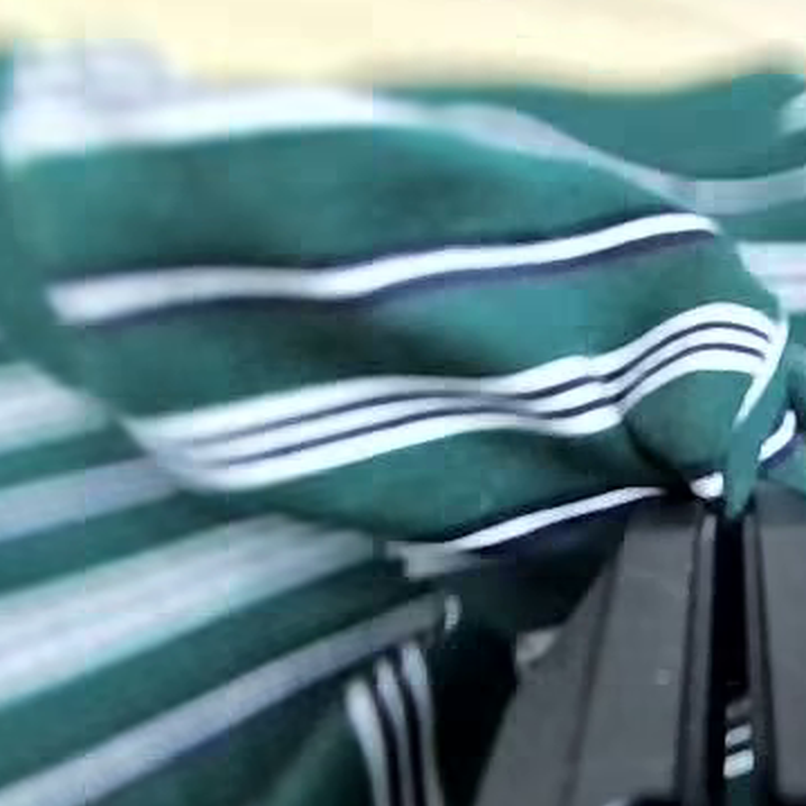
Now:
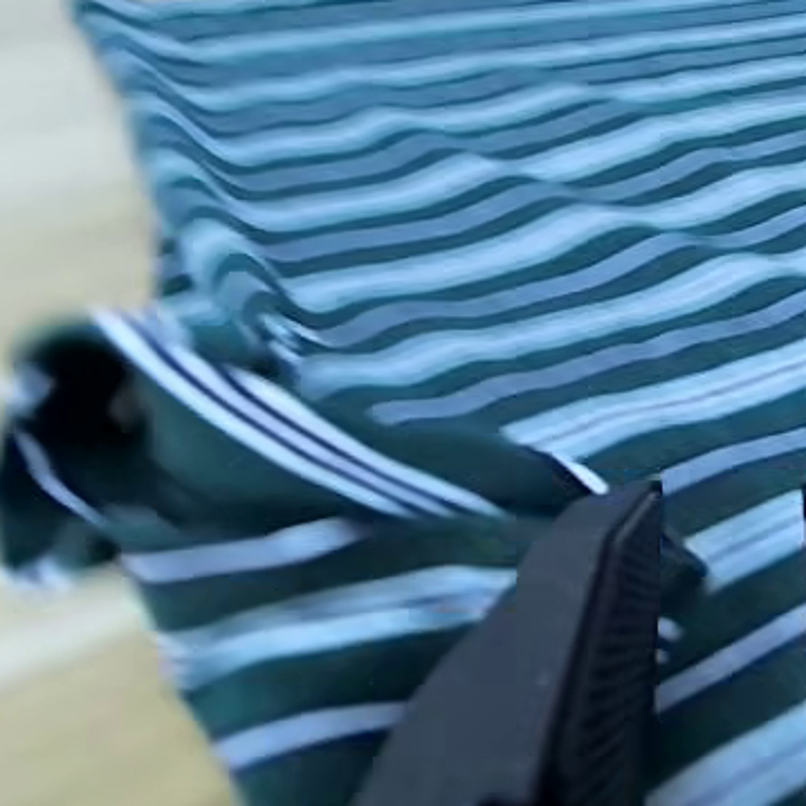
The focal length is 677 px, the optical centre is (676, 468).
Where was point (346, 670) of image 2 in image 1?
moved
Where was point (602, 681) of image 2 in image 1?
on the gripper
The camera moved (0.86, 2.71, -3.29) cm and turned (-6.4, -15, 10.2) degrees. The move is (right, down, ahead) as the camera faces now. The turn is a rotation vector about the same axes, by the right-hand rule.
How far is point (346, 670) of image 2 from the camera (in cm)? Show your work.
Same point in image 1: it moved, so can't triangulate
Depth by eye ≈ 10.0 cm
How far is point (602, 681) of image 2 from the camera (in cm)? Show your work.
Same point in image 1: it moves with the camera, so can't triangulate
Depth by eye ≈ 6.5 cm
